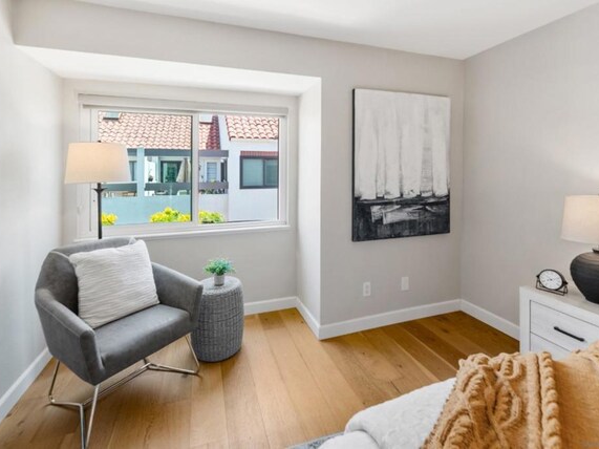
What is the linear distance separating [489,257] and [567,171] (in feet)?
2.99

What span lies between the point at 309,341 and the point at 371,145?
1662 mm

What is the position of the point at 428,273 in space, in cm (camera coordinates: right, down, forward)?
(120, 45, 293)

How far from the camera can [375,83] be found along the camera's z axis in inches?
103

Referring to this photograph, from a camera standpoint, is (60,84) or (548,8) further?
(60,84)

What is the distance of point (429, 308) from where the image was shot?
2.96 metres

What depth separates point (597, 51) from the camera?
1971 millimetres

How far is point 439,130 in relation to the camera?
278 centimetres

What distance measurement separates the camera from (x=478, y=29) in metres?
2.33

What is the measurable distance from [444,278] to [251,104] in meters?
2.44

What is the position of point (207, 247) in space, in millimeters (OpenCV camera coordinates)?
(-836, 205, 2897)

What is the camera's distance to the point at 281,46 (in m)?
2.36

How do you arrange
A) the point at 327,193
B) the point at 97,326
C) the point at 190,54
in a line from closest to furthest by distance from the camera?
the point at 97,326 < the point at 190,54 < the point at 327,193

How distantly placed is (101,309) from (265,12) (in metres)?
2.10

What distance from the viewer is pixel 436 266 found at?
116 inches

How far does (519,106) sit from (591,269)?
136cm

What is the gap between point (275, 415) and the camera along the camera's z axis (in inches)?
68.8

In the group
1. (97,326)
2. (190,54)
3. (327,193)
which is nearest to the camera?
(97,326)

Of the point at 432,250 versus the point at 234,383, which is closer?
the point at 234,383

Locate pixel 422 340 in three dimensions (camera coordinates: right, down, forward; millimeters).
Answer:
(987, 930, 2539)

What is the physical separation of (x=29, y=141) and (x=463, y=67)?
11.2 ft

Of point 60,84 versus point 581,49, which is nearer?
point 581,49

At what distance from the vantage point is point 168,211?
2.88 meters
